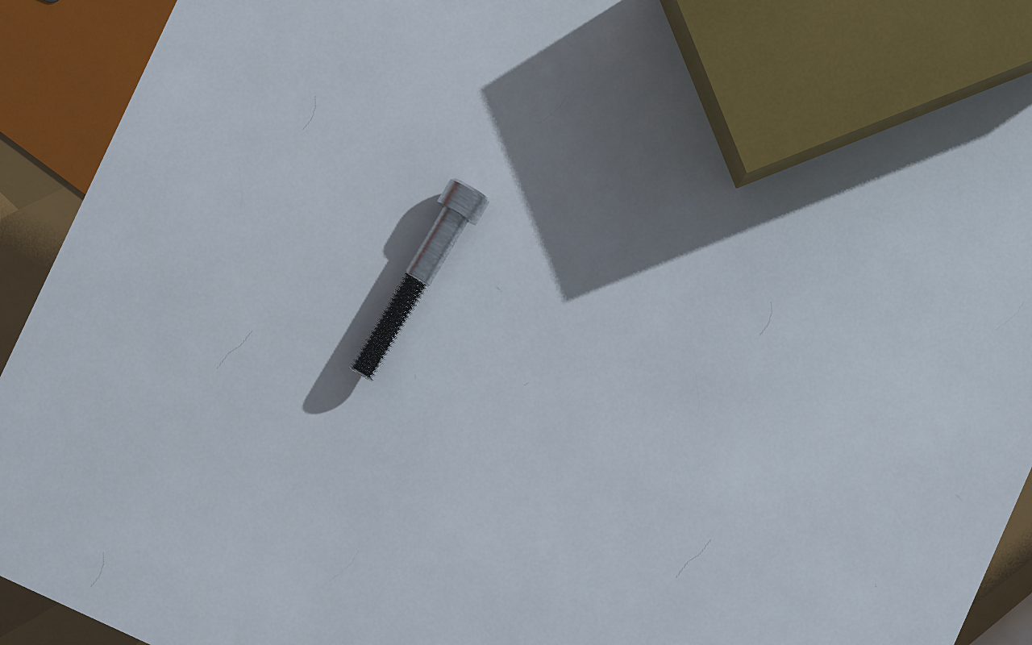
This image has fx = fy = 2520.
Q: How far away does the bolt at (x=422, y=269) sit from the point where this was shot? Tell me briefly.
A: Close to 50.6 cm.
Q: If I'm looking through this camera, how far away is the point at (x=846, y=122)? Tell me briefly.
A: 49.2 cm, roughly.
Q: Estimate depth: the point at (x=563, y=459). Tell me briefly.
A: 51.1 cm.
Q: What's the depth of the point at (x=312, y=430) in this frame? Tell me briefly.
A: That's 51.1 cm.
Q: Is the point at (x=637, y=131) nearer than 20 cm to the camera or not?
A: no
